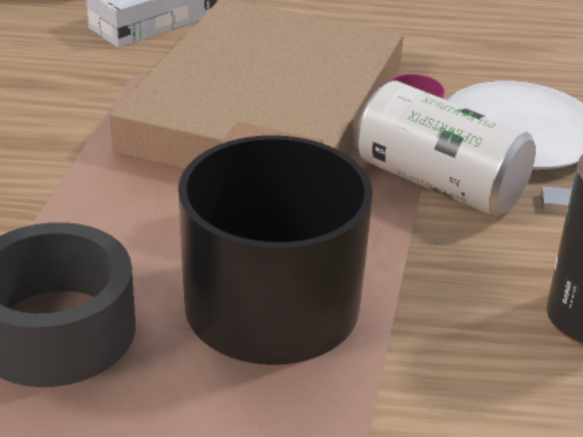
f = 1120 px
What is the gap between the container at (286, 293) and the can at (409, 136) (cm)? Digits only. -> 10
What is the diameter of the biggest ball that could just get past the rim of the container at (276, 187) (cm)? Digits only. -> 11
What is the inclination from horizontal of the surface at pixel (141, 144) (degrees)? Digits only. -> 90
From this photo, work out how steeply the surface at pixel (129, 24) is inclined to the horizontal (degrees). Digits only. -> 90
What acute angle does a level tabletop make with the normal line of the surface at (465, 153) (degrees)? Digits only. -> 38
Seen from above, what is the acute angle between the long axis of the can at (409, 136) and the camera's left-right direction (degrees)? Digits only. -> 37
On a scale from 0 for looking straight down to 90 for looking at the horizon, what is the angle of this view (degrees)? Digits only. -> 53
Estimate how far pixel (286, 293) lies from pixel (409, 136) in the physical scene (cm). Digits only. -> 21
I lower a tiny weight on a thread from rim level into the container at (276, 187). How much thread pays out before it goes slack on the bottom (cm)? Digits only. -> 9
